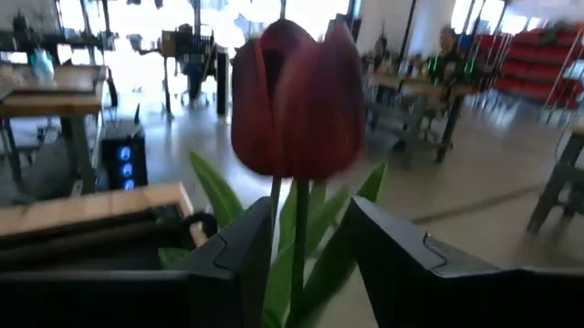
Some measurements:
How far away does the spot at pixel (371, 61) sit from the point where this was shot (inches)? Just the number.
138.2

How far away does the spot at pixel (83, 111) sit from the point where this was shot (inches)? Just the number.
47.4

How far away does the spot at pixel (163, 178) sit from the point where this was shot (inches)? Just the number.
94.9

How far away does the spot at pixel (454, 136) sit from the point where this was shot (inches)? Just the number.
160.2

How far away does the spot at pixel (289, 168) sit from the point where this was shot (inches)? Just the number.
4.5

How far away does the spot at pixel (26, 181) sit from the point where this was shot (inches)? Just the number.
78.8

